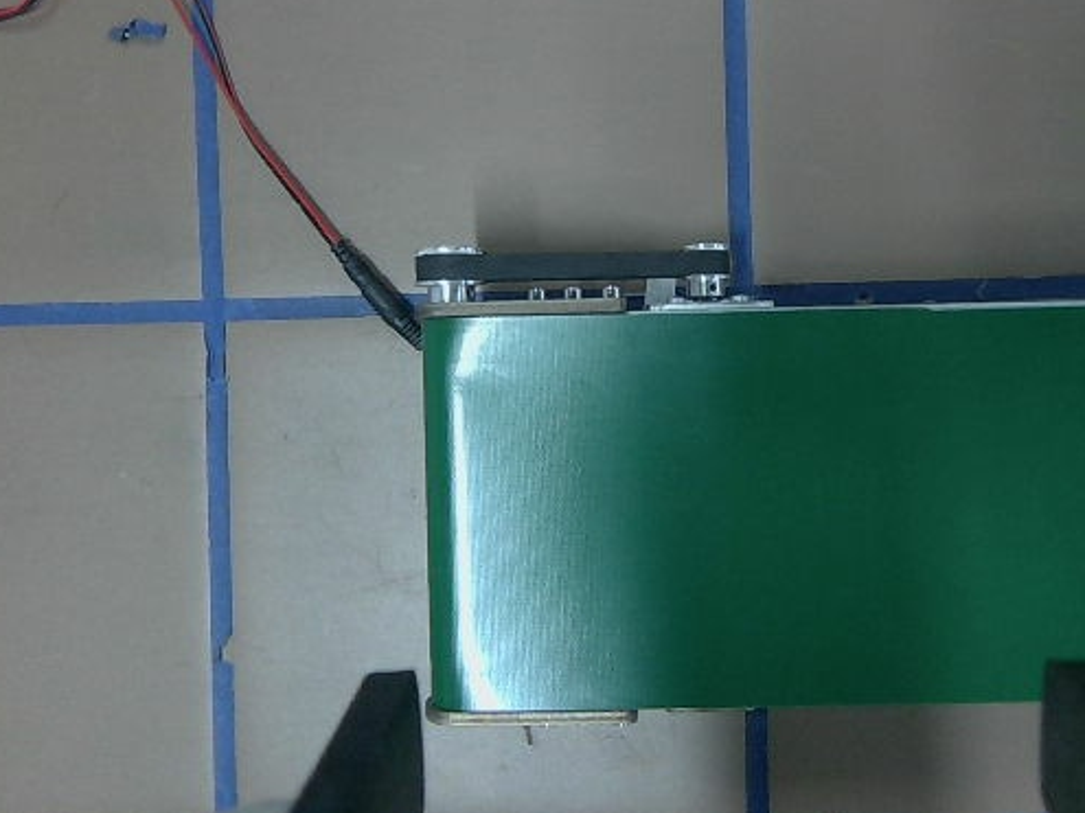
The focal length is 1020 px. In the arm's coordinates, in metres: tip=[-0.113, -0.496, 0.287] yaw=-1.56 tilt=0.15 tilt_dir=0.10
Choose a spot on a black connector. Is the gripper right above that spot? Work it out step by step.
Black connector: pixel (382, 296)
Where the gripper would land: (691, 496)
Gap right in the image ≈ -0.135 m
Gap up in the image ≈ 0.082 m
Image right, in the arm's axes = (cos(yaw), sin(yaw)) = (cos(-1.56), sin(-1.56)) = (0.011, -1.000)
Image up, in the arm's axes = (-sin(yaw), cos(yaw)) = (1.000, 0.011)
Move = gap right × image right + gap up × image up = -0.135 × (0.011, -1.000) + 0.082 × (1.000, 0.011) = (0.081, 0.136) m
Target = tip + move = (-0.113, -0.496) + (0.081, 0.136) = (-0.032, -0.360) m
Length of the move = √(0.081² + 0.136²) = 0.158 m
Lined up (within 0.02 m)? 0.158 ≥ 0.02, so no
